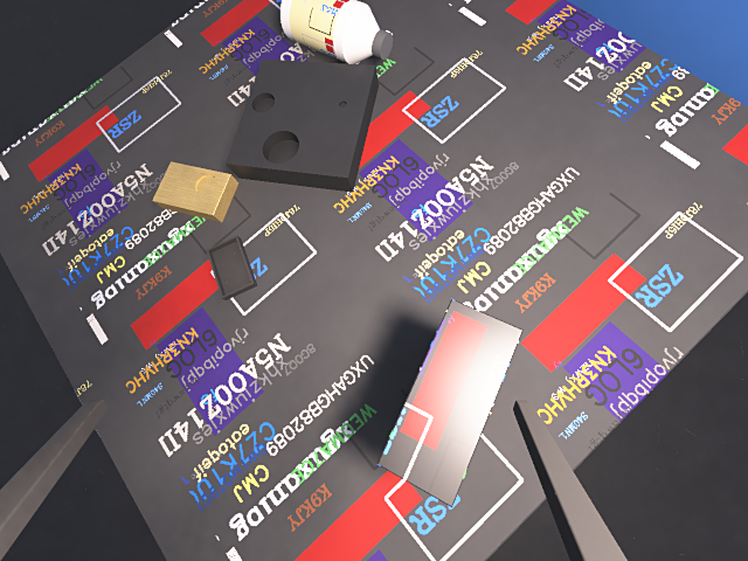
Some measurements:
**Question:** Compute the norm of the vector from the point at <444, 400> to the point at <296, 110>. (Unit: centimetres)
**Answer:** 39.0 centimetres

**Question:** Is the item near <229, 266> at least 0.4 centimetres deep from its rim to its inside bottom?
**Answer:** yes

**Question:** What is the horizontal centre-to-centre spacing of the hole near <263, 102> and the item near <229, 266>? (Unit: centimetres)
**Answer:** 21.3 centimetres

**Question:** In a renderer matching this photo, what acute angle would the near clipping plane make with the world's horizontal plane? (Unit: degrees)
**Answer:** 17°

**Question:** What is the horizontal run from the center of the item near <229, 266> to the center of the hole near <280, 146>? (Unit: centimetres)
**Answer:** 15.5 centimetres

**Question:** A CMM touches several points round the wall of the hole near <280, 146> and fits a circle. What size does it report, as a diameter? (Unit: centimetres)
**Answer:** 4.6 centimetres

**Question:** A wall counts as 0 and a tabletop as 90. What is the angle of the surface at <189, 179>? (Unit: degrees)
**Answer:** 89°

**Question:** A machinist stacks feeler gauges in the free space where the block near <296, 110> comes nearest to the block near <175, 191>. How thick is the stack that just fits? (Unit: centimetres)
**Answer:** 0.7 centimetres

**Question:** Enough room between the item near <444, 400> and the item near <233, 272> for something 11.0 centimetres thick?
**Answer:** yes

